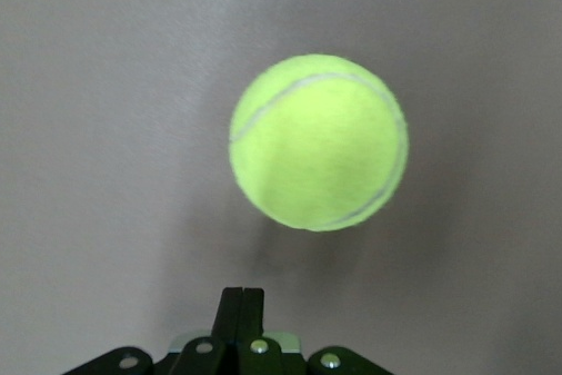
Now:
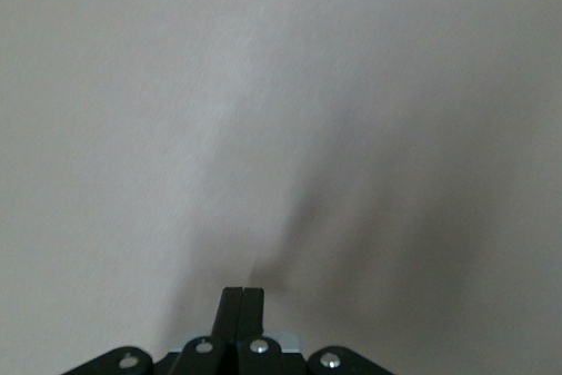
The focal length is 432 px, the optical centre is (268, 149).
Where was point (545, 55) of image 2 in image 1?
out of view
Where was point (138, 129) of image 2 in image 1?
out of view
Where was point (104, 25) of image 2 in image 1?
out of view
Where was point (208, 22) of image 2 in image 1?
out of view
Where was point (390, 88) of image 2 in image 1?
out of view
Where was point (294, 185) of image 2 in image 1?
out of view
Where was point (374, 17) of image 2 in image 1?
out of view
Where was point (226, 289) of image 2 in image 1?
on the gripper
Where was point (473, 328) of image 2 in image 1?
out of view
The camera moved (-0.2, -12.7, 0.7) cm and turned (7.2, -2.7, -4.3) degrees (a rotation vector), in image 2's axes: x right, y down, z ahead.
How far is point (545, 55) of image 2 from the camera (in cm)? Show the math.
Match in image 1: out of view, so can't triangulate
Depth ≈ 17.7 cm
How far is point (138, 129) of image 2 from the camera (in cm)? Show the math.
Match in image 1: out of view, so can't triangulate
Depth ≈ 18.5 cm
